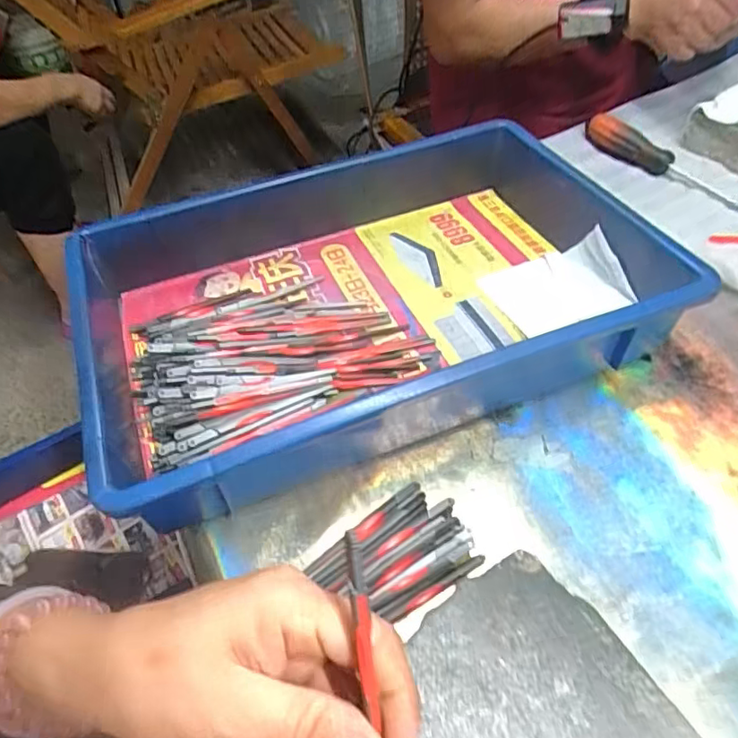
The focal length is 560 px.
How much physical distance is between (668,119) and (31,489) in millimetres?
905

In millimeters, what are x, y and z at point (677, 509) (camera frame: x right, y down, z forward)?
(195, 89, 359)

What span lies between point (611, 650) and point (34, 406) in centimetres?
123.1

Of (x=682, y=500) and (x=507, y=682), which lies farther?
(x=682, y=500)

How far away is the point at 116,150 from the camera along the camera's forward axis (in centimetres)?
176.1

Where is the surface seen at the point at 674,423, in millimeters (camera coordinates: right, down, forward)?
(215, 38, 401)

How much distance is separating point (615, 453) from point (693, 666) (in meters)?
0.133

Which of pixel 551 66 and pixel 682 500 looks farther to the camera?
pixel 551 66

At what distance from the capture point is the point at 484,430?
0.403 m

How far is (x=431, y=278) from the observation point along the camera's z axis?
1.671ft

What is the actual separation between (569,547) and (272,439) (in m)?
0.192

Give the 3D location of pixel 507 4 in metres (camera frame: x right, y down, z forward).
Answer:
(0.156, -0.413, 0.650)

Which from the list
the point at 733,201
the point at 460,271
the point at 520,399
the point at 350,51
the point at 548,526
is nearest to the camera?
the point at 548,526

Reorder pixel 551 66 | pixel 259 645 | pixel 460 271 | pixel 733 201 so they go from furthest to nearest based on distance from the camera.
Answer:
1. pixel 551 66
2. pixel 733 201
3. pixel 460 271
4. pixel 259 645

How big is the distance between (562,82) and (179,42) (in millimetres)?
1178

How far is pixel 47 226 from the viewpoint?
3.583 ft

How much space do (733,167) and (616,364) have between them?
0.353m

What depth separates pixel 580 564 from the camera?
1.112 feet

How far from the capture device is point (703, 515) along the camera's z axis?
0.355m

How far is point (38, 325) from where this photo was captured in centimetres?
148.9

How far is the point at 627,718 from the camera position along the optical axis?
0.236 meters

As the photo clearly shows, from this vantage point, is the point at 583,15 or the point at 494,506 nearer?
the point at 494,506

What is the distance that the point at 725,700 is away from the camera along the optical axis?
287mm
